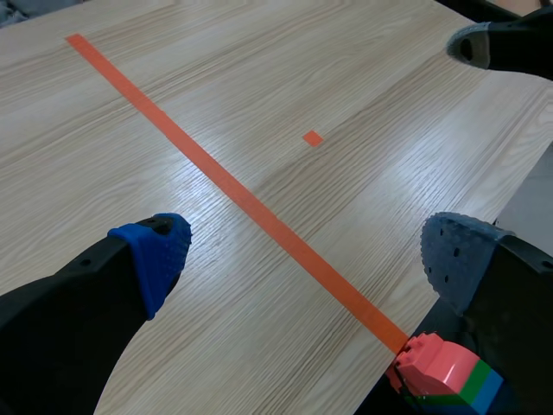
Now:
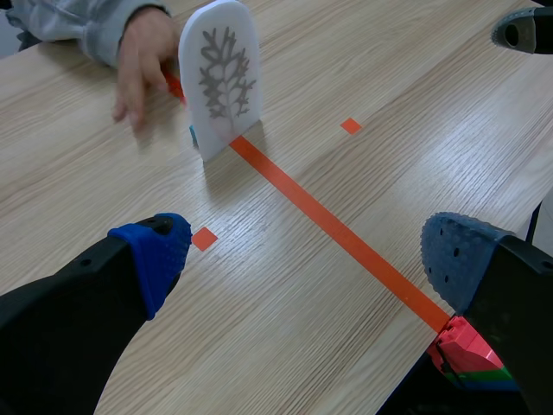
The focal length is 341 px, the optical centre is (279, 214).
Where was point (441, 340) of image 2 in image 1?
[399, 362]
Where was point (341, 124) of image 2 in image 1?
[303, 137]
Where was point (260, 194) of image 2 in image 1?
[215, 207]
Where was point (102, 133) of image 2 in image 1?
[43, 136]
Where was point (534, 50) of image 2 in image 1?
[488, 66]
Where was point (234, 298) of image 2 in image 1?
[182, 319]
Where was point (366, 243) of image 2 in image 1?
[325, 260]
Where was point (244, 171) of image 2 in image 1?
[199, 182]
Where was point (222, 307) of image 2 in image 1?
[168, 329]
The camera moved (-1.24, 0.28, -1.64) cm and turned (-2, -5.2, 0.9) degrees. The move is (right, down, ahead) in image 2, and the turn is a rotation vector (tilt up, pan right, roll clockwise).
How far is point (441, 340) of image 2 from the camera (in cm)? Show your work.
In image 1: (399, 362)
Lens distortion: small
With the camera's turn undone = (399, 362) rotated by (2, 5.2, -0.9) degrees = (435, 351)
Shift in y = 351 - 340 = 11 px
Pixels from centre = 351 - 214 = 137 px
Depth = (focal length * move down - pixels from centre * move ahead) / shift = (341 * 0.28 - 137 * (-1.64)) / 11 = (95.48 - (-224.68)) / 11 = 320.16 / 11 = 29.1 cm
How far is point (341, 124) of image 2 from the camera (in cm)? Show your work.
In image 1: (303, 137)
Lens distortion: small
With the camera's turn undone = (303, 137) rotated by (2, 5.2, -0.9) degrees = (333, 123)
Shift in x = 333 - 341 = -8 px, too small to triangulate
Estimated depth ≈ 40.3 cm
